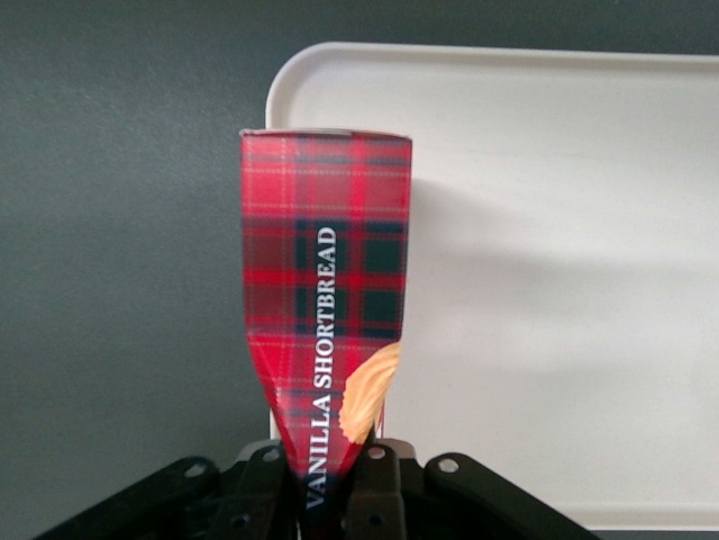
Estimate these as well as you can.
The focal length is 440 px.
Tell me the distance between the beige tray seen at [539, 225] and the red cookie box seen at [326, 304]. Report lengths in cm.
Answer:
17.6 cm
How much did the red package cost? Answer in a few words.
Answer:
Can't tell from the photo
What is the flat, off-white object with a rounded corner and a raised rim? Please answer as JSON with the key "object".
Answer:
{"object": "tray"}
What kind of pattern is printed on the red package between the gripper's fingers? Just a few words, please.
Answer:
Tartan plaid
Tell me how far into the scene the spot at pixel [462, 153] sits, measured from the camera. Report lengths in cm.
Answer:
23.3 cm
